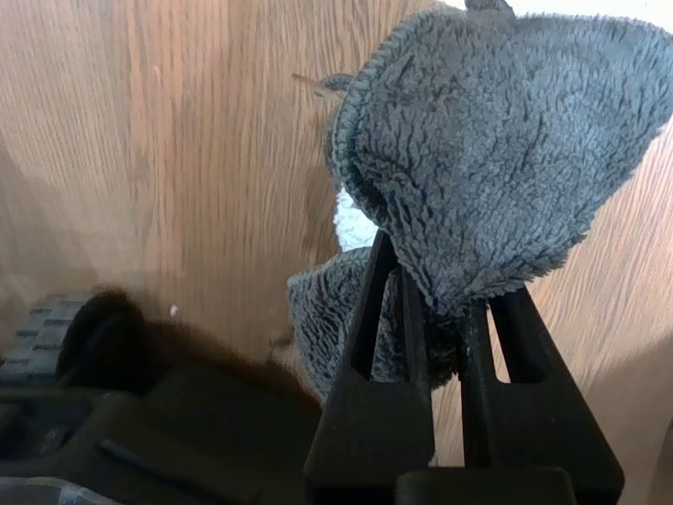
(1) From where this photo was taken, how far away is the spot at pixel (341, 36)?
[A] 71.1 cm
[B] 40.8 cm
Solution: B
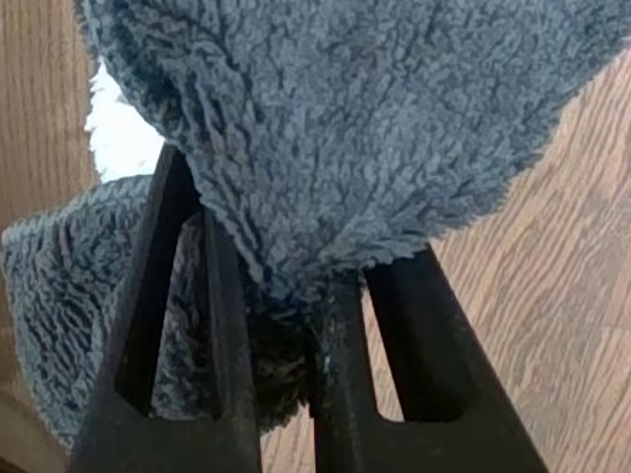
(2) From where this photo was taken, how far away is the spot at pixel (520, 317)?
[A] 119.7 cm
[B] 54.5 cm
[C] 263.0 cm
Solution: B
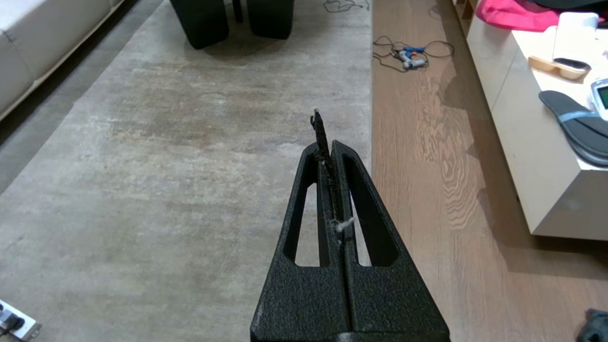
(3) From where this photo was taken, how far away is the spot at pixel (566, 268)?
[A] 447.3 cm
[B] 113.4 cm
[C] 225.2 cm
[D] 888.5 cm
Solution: B
